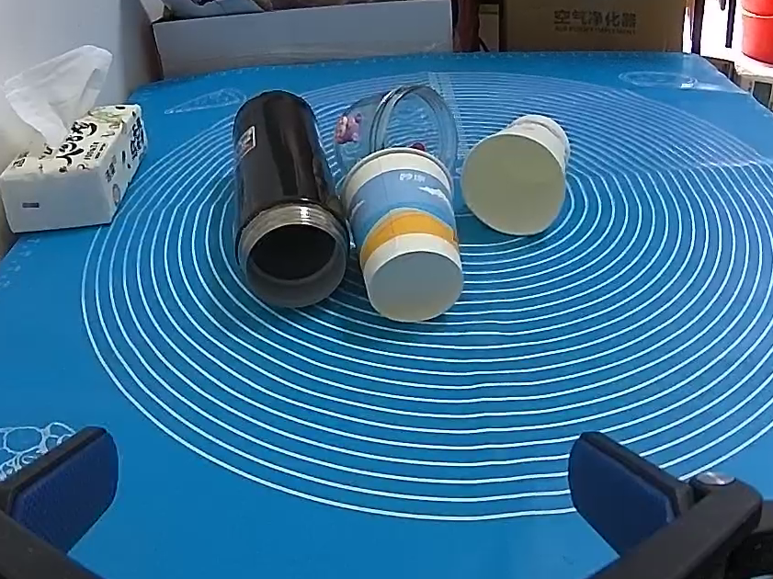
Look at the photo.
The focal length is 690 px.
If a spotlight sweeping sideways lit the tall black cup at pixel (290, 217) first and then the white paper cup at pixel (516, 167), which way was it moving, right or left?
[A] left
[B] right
B
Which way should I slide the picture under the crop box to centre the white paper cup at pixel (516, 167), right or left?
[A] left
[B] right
A
